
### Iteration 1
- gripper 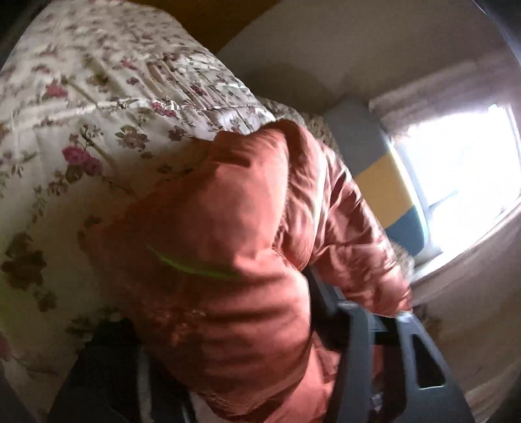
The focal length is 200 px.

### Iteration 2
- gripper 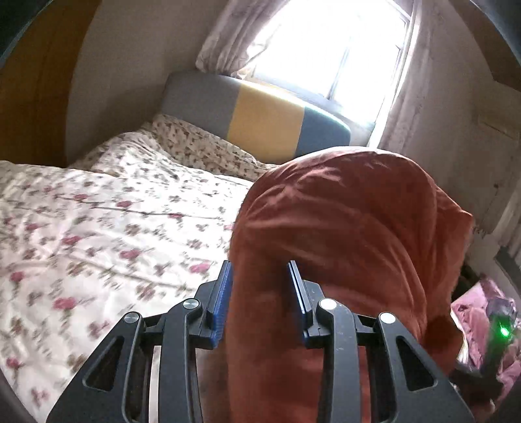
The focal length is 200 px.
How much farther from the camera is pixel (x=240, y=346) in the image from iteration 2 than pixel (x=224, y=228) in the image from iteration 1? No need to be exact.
26 mm

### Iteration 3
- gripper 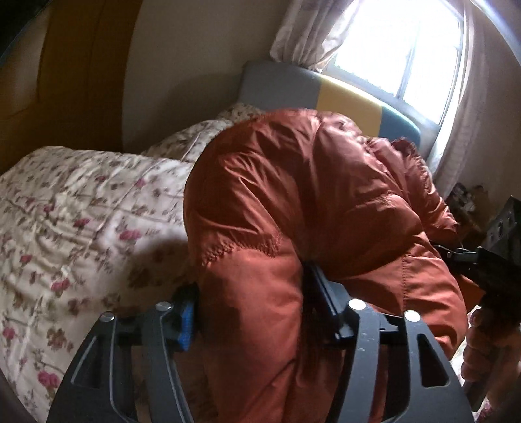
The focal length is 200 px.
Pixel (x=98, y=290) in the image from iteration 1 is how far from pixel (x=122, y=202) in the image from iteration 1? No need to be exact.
about 55 mm
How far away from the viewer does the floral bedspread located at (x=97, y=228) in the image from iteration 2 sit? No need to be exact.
about 234 mm
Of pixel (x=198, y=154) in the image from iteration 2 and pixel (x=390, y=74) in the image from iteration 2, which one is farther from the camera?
pixel (x=390, y=74) in the image from iteration 2
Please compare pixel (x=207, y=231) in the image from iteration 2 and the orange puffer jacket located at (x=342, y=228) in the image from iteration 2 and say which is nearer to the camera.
the orange puffer jacket located at (x=342, y=228) in the image from iteration 2
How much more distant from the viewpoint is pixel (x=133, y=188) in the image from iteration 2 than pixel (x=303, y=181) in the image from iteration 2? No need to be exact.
about 216 mm
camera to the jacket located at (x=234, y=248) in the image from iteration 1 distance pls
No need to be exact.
about 71 mm
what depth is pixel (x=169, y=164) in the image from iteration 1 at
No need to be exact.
about 141 mm
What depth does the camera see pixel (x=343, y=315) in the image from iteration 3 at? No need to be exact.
about 71 mm
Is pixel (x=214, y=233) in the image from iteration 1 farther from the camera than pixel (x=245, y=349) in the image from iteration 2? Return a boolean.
false
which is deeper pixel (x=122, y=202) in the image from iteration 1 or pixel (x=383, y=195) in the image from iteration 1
pixel (x=383, y=195) in the image from iteration 1
